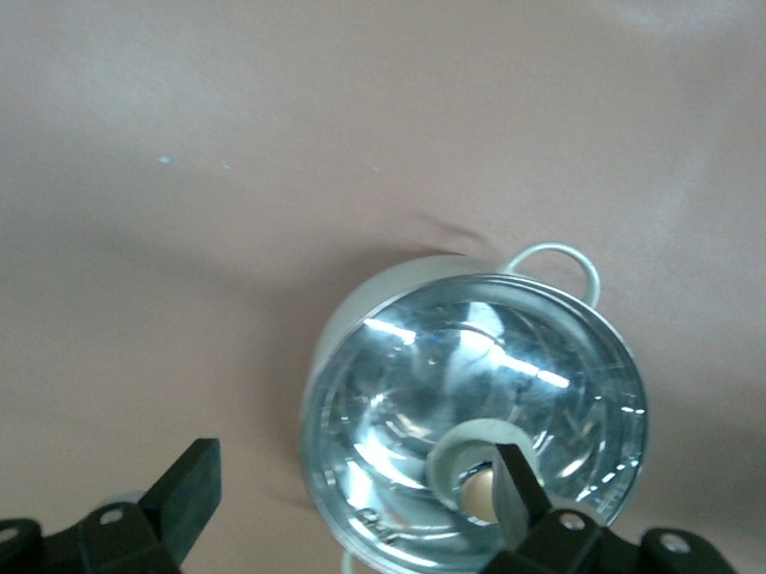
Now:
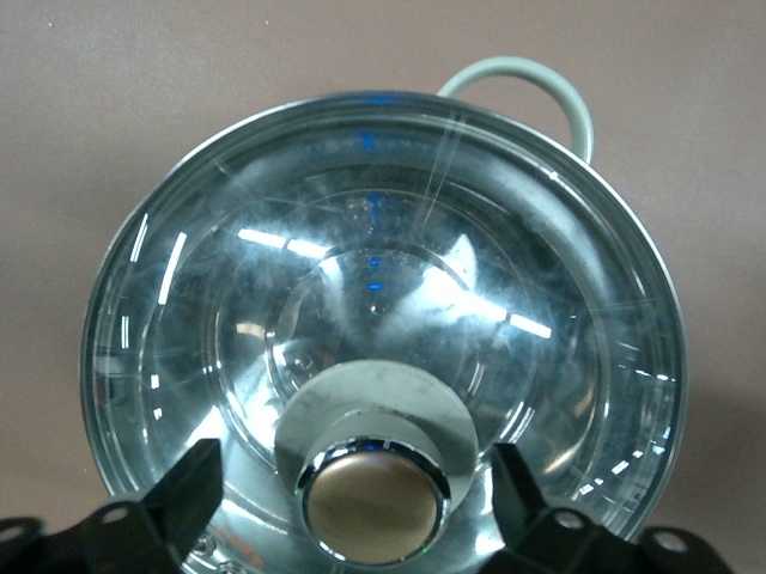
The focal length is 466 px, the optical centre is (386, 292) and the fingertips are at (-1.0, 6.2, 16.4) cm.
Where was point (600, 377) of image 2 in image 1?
[599, 412]
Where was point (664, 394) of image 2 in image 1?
[639, 422]
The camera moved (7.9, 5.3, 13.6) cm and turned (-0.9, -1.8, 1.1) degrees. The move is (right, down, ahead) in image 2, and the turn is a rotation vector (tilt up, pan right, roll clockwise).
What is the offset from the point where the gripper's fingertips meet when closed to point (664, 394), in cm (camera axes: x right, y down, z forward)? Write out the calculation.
Match in image 1: (639, 422)
Lens distortion: too large to triangulate
Depth ≈ 17.5 cm
Right of the camera ≈ 10.6 cm
Down from the camera ≈ 3.9 cm
Offset = (right, down, depth) − fingertips = (10.6, 3.9, 17.5) − (-1.0, 6.2, 16.4) = (11.6, -2.3, 1.1) cm
Would the fingertips close on that exact spot? no
